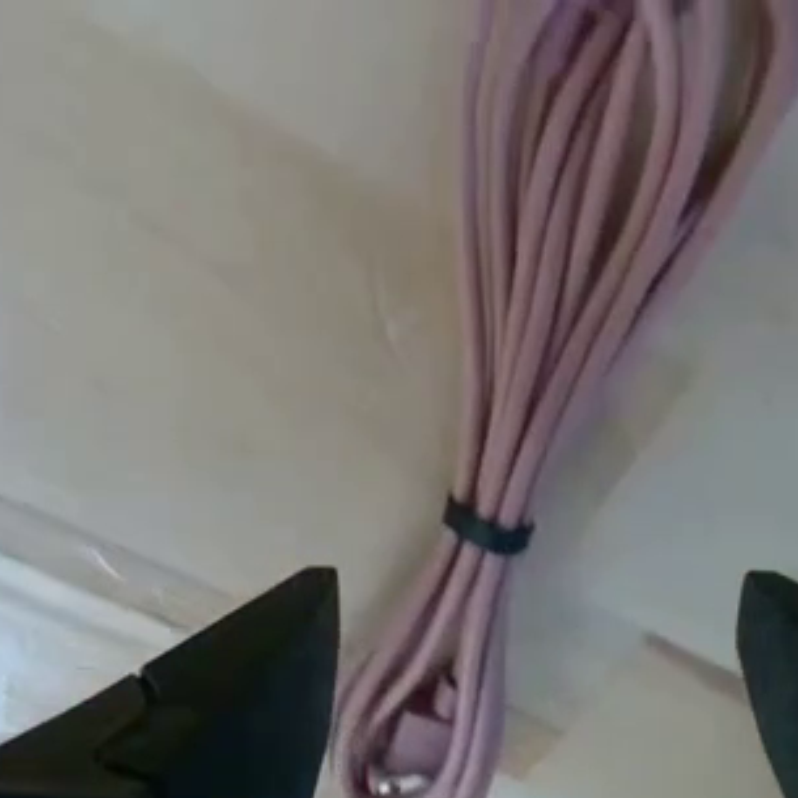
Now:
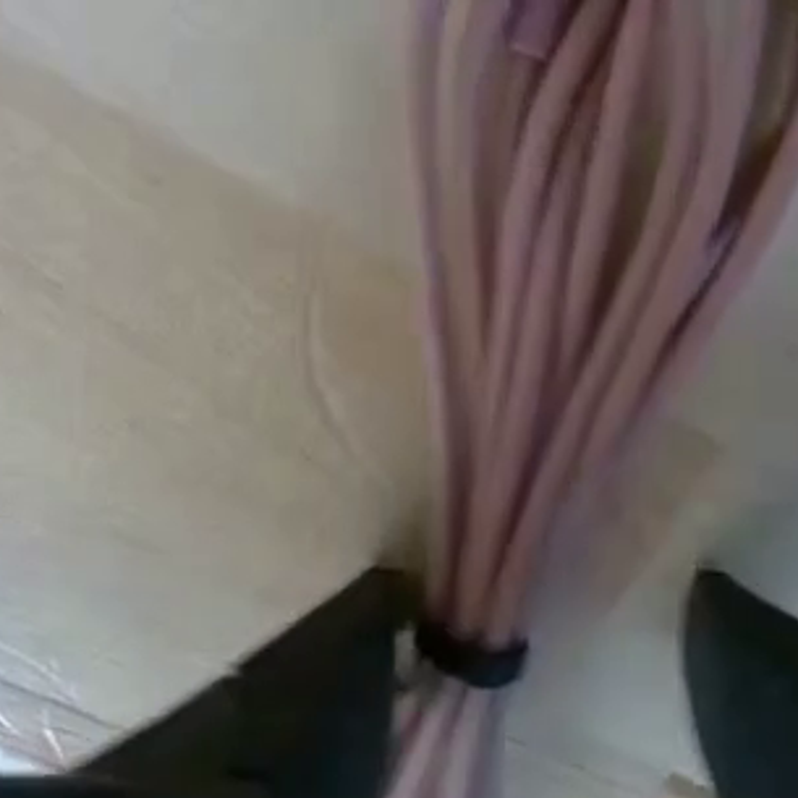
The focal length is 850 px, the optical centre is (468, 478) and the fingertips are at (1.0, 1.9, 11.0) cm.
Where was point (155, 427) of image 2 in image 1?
[250, 348]
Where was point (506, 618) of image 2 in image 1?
[517, 504]
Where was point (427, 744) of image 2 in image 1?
[450, 602]
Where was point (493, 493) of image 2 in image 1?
[509, 407]
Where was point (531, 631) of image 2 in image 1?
[537, 515]
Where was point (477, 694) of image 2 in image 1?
[492, 561]
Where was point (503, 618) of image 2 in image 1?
[514, 504]
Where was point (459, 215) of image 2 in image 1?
[491, 191]
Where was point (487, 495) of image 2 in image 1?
[505, 409]
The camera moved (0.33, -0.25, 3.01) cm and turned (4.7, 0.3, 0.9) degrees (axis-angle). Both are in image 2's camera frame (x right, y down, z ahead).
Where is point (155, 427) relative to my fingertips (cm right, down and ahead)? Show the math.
Match in image 1: (250, 348)
Lens distortion: small
Without the rotation = (250, 348) rotated by (-4.7, -0.3, -0.9) degrees = (246, 422)
Parallax in x = 246 − 155 = 91 px
Pixels from centre = 246 − 468 = -222 px
Depth = (focal length × move right − pixels from centre × move ahead) ÷ parallax = (850 × 0.33 − (-222) × 3.01) ÷ 91 = (280.5 − (-668.22)) ÷ 91 = 948.72 ÷ 91 = 10.4 cm
Right of the camera = (x − centre x) × depth ÷ focal length = (155 − 468) × 10.4 ÷ 850 = -3.8 cm
Down from the camera = (y − centre y) × depth ÷ focal length = (427 − 478) × 10.4 ÷ 850 = -0.6 cm
Offset = (right, down, depth) − fingertips = (-3.8, -0.6, 10.4) − (1.0, 1.9, 11.0) = (-4.8, -2.5, -0.6) cm
Would the fingertips close on that exact spot? no
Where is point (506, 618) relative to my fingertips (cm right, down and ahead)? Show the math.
Match in image 1: (517, 504)
Lens distortion: small
Without the rotation = (517, 504) rotated by (-4.7, -0.3, -0.9) degrees = (514, 573)
Parallax in y = 573 − 618 = -45 px
Pixels from centre = 573 − 478 = 95 px
Depth = (focal length × move down − pixels from centre × move ahead) ÷ parallax = (850 × (-0.25) − 95 × 3.01) ÷ (-45) = (-212.5 − 285.95) ÷ (-45) = -498.45 ÷ (-45) = 11.1 cm
Right of the camera = (x − centre x) × depth ÷ focal length = (506 − 468) × 11.1 ÷ 850 = 0.5 cm
Down from the camera = (y − centre y) × depth ÷ focal length = (618 − 478) × 11.1 ÷ 850 = 1.8 cm
Offset = (right, down, depth) − fingertips = (0.5, 1.8, 11.1) − (1.0, 1.9, 11.0) = (-0.5, -0.1, 0.1) cm
Would the fingertips close on that exact spot? yes
